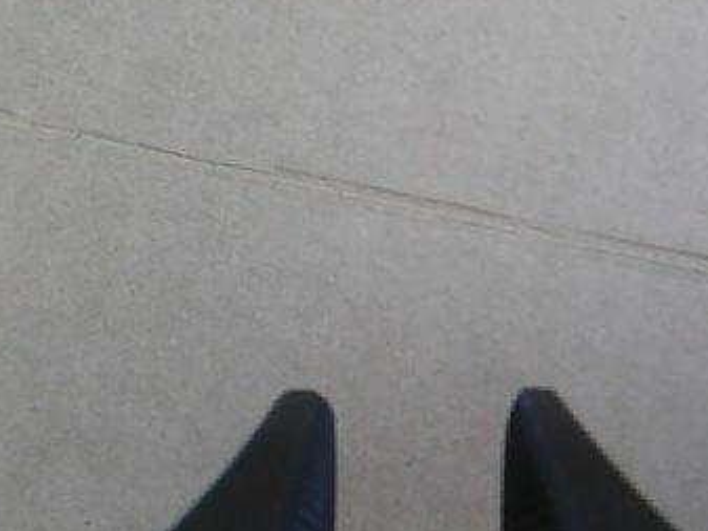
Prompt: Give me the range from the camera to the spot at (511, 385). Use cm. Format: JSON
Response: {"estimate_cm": 18.8}

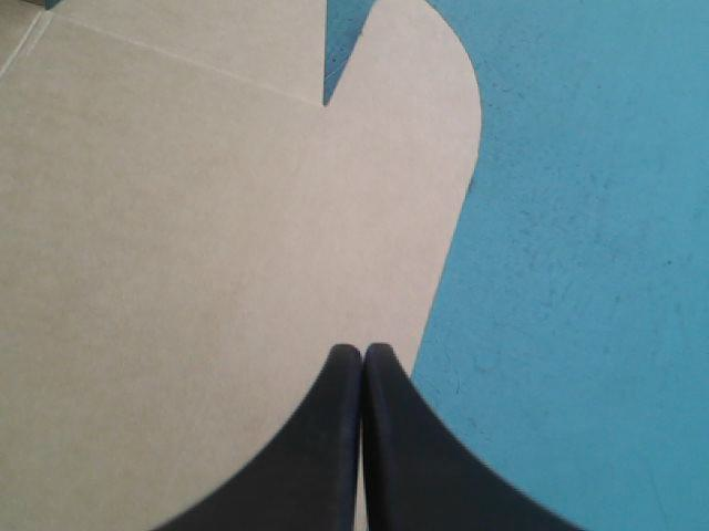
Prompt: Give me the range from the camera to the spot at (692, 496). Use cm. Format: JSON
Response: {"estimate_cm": 30.2}

